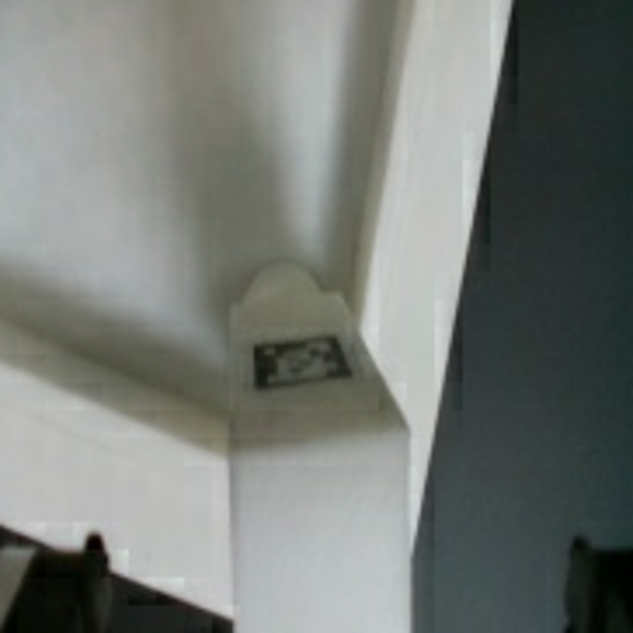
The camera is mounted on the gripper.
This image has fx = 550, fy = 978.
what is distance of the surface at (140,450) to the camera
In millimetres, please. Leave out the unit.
158
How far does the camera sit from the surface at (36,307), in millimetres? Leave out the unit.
175
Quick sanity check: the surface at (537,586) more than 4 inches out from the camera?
Yes.
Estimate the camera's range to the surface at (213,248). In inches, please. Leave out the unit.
7.0
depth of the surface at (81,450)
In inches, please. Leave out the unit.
6.2
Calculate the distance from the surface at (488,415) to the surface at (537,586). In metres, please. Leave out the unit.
0.042
